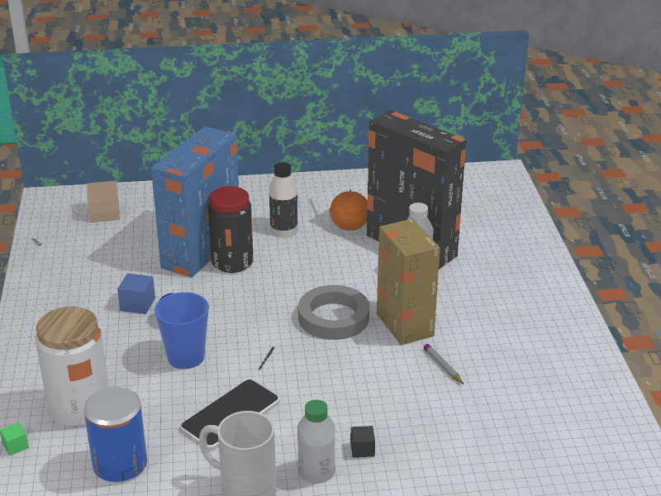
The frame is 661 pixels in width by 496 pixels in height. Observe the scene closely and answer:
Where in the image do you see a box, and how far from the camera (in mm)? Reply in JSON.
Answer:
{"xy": [407, 281], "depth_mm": 1725}

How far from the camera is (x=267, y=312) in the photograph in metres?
1.860

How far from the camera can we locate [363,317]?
1.811m

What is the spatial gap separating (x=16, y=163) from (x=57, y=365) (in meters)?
2.078

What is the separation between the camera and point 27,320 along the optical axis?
184.2cm

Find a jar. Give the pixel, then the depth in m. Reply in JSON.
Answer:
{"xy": [230, 229], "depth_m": 1.898}

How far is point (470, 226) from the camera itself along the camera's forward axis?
6.807 feet

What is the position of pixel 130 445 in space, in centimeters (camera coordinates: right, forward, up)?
(-26.3, 151.4, -26.0)

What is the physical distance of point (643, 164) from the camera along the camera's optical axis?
11.544 ft

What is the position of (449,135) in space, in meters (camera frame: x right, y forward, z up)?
(0.195, 1.879, 0.184)

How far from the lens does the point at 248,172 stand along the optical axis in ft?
7.554

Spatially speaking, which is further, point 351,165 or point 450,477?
point 351,165

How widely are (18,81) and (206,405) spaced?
2.674 ft

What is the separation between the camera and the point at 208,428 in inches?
59.09

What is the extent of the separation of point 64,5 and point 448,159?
3.105 metres

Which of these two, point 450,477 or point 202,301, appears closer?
point 450,477

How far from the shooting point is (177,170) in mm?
1844

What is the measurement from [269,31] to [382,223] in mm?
2505

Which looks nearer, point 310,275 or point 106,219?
point 310,275
